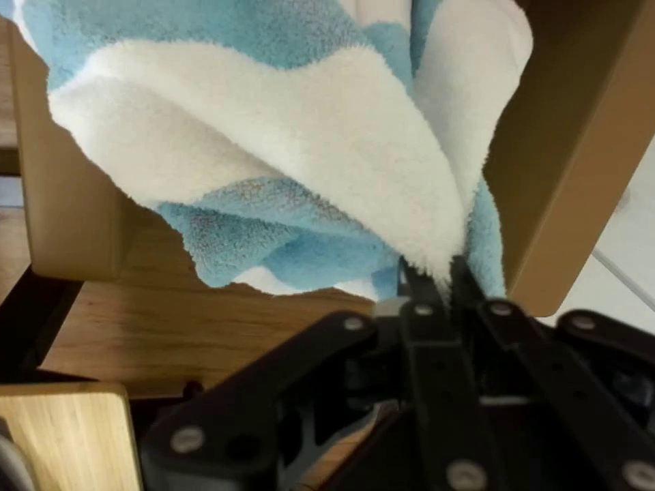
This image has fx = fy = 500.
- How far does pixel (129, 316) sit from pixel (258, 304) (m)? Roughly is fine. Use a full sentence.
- The Euclidean distance from pixel (258, 304) to pixel (129, 316) measures 0.4 m.
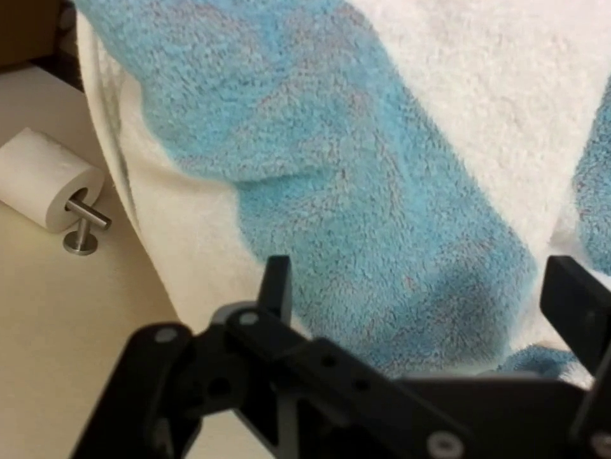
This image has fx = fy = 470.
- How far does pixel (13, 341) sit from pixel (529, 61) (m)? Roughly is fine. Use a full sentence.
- The Euclidean distance from pixel (529, 61) to pixel (13, 341) measures 0.7 m.
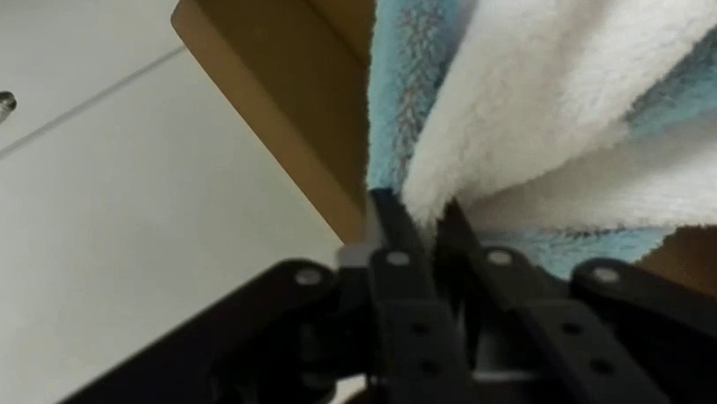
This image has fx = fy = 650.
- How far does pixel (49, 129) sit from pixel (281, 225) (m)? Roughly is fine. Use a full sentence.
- The Euclidean distance from pixel (281, 225) to pixel (49, 129) measures 0.6 m.
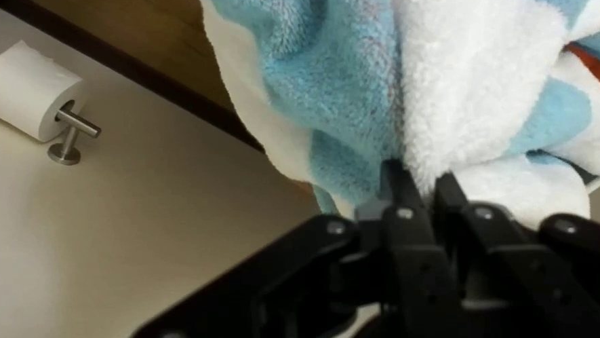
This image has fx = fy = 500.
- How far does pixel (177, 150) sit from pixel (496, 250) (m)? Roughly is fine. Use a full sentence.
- The Euclidean distance from pixel (496, 250) to pixel (177, 150) measures 1.0 m.
